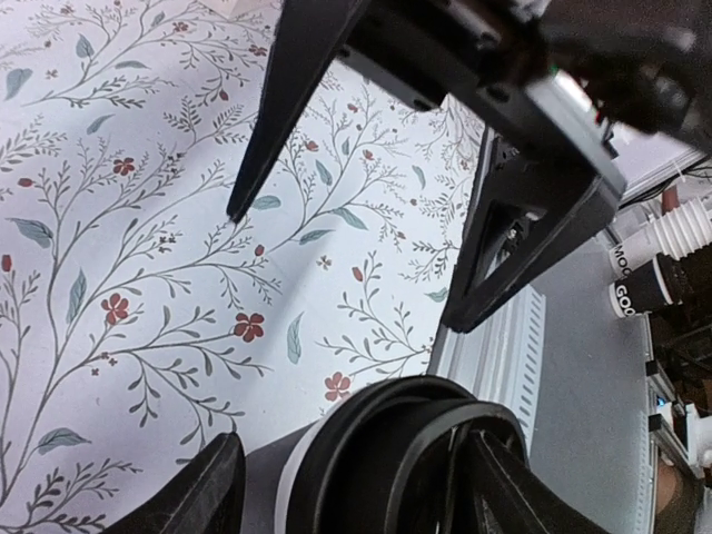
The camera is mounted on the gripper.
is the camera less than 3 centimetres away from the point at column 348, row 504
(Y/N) N.
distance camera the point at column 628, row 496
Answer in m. 0.356 metres.
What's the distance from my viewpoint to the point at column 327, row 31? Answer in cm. Around 8.1 centimetres.
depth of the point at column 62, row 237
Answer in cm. 16.0 centimetres from the camera.
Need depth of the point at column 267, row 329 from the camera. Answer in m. About 0.207 metres from the camera.
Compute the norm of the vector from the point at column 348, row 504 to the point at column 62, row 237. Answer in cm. Straight line: 18.8 centimetres.
